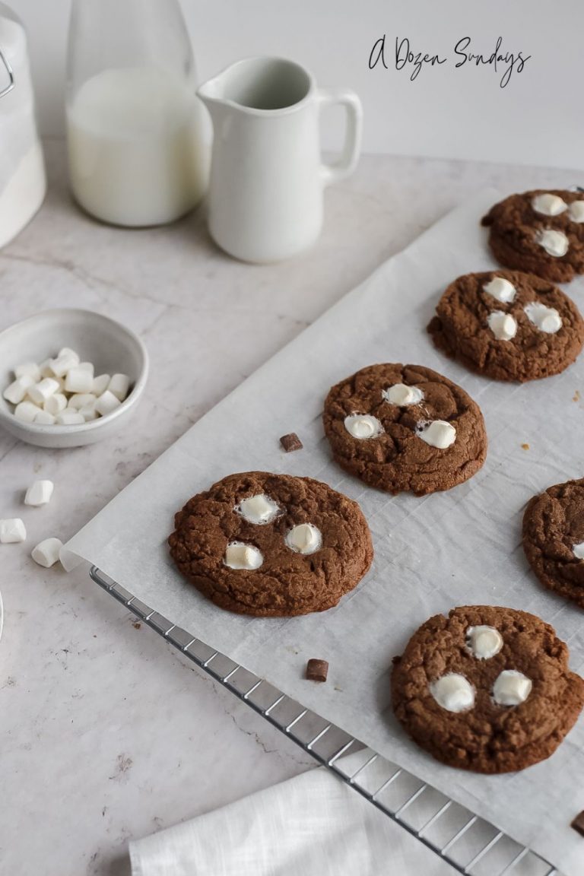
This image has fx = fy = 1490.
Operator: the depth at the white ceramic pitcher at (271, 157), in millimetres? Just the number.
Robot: 793
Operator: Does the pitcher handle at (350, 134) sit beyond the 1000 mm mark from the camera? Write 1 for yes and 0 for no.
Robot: 0
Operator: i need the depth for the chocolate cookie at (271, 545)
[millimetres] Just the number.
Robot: 702
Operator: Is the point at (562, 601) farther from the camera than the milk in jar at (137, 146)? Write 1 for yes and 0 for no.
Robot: 0
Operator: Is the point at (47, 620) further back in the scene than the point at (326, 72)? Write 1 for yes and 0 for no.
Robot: 0
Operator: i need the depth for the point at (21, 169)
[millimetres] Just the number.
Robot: 832
